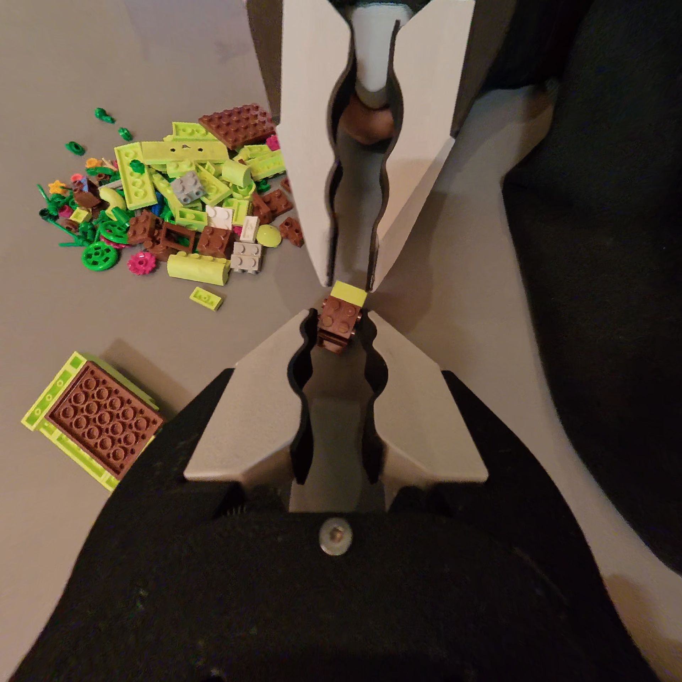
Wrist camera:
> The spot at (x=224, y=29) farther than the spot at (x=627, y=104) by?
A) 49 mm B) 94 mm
B
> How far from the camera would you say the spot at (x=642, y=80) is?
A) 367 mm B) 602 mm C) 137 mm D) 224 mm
C
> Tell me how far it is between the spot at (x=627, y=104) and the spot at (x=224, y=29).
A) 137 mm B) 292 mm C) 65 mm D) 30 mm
B
